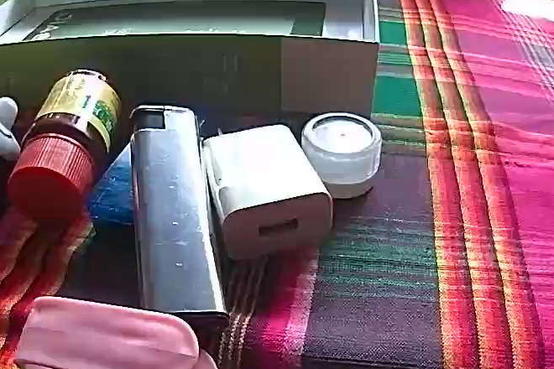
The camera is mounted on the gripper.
Which one, the silver lighter or the white charger, is not the rightmost of the two?
The silver lighter

If the camera swivels sideways, in which direction, left or right, does the silver lighter get centred before it is lost?
Left

Suppose the red cap near <52, 179> and the white charger switched positions. On which side of the red cap near <52, 179> would the white charger then be, left or right?
Left

